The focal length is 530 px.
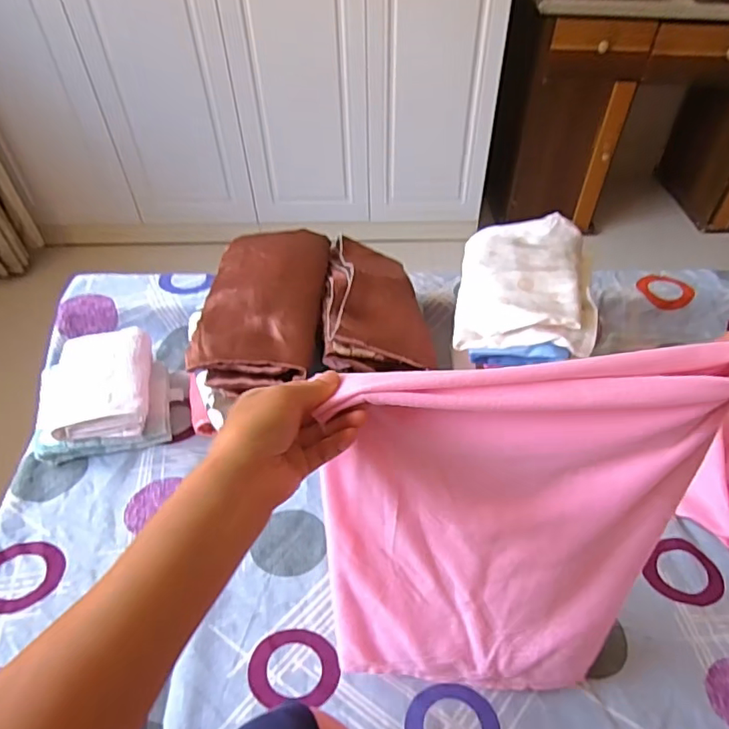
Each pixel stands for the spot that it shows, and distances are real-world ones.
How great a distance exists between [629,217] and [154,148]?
59.51 inches

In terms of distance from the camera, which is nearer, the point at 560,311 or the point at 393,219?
the point at 560,311

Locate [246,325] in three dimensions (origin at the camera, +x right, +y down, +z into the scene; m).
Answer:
(-0.139, -0.040, 0.676)

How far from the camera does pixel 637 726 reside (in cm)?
47.1

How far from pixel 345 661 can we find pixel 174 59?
4.947 feet

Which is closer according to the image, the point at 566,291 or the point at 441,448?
the point at 441,448

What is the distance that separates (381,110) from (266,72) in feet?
0.993

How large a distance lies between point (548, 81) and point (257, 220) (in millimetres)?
899

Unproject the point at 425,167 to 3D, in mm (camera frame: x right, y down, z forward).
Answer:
(187, -550, 1662)

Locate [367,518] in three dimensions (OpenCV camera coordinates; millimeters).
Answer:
(4, 129, 424)

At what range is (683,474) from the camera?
37.6cm

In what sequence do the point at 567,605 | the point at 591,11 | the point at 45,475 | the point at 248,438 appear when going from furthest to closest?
the point at 591,11
the point at 45,475
the point at 567,605
the point at 248,438

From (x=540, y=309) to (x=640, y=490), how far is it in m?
0.312

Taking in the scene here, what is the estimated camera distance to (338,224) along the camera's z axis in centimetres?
177.5

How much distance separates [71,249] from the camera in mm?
1792

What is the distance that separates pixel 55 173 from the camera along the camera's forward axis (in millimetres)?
1669

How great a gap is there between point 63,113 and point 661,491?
172.0 centimetres

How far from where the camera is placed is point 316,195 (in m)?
1.710

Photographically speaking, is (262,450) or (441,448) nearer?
(262,450)

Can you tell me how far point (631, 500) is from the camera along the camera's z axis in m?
0.371

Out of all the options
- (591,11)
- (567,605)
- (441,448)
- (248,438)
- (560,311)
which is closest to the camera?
(248,438)

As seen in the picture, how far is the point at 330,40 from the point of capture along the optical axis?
1478 mm

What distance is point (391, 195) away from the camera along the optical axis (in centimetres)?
171.7
